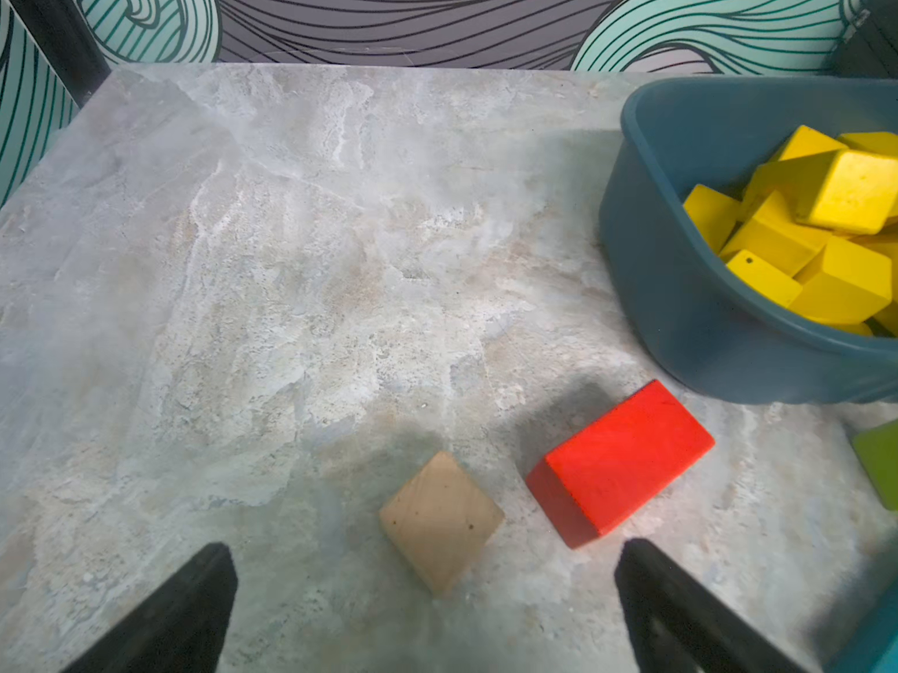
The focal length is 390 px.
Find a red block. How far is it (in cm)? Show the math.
Location: (620, 459)
Opposite edges: (546, 515), (692, 414)
Size in pixels = sqrt((692 - 546)^2 + (515 - 414)^2) = 178 px
Physical size: about 6.1 cm
Depth = focal length * physical size / size in pixels = 390 * 6.1 / 178 = 13.4 cm
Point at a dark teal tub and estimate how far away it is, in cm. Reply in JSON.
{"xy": [659, 267], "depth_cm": 16.1}
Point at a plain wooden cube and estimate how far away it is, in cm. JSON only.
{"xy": [439, 520], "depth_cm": 11.9}
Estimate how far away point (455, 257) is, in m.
0.217
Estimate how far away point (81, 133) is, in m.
0.272
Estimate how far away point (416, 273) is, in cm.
21.0
